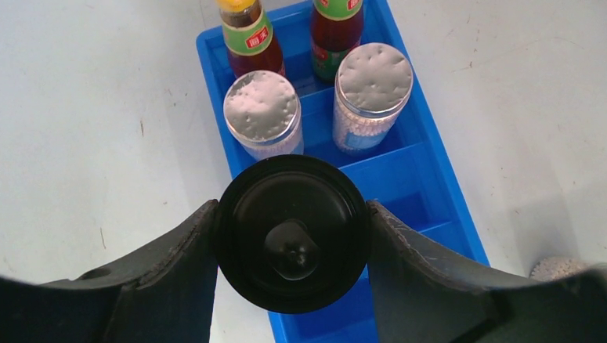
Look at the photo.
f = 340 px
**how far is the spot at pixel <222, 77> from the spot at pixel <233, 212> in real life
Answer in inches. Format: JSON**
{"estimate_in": 9.9}

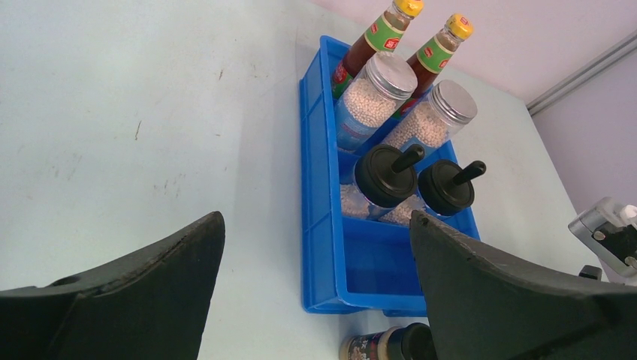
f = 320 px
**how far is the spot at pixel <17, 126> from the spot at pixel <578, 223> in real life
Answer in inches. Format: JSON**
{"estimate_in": 17.9}

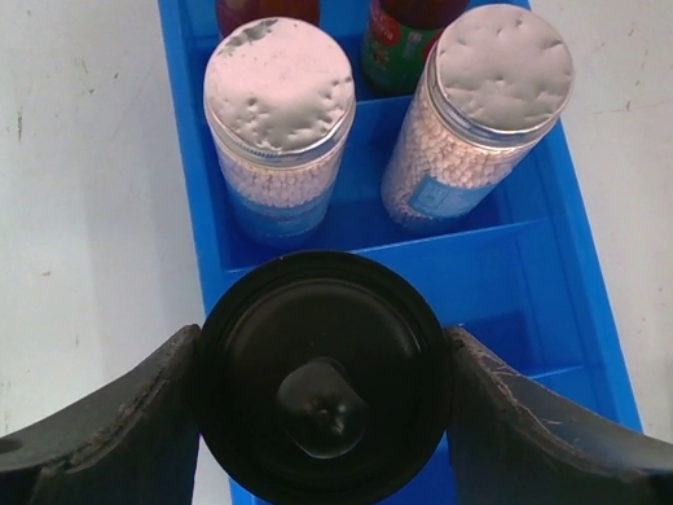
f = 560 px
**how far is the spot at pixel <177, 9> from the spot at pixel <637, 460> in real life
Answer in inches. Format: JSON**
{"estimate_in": 11.7}

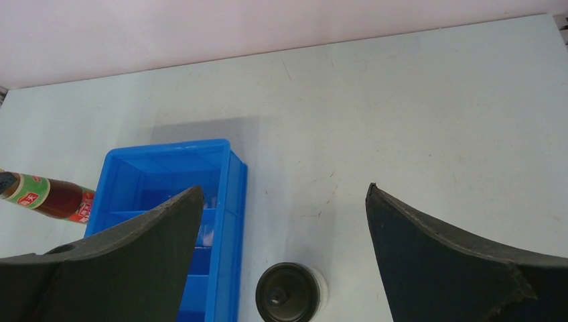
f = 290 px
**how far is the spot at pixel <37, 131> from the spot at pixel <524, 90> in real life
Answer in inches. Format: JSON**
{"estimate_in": 35.1}

